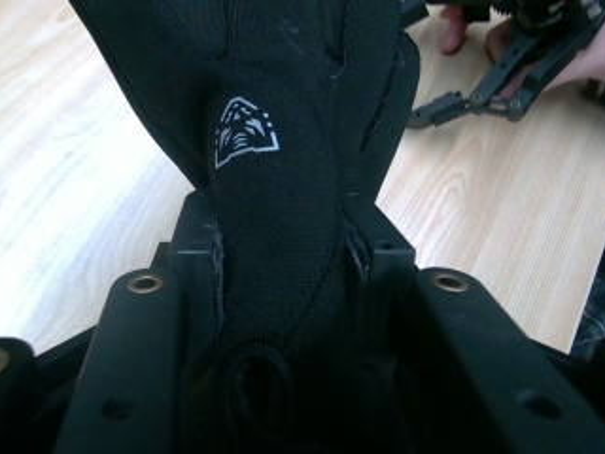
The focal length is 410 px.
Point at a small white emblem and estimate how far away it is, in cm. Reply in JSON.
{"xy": [242, 133], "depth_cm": 9.6}
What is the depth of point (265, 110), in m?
0.097
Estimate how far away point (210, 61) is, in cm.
10.2
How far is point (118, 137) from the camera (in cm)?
26.8
